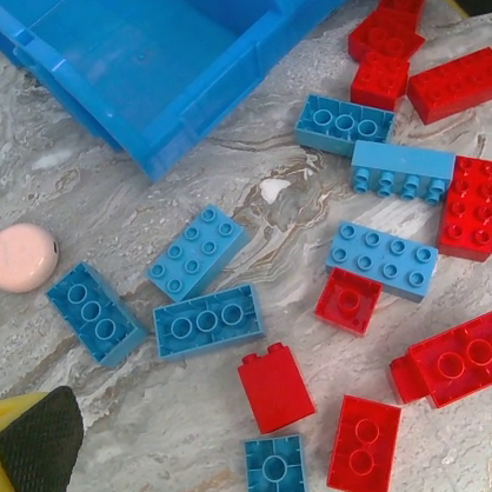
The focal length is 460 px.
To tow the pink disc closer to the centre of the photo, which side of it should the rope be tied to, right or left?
right
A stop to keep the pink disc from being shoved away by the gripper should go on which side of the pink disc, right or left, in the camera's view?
left
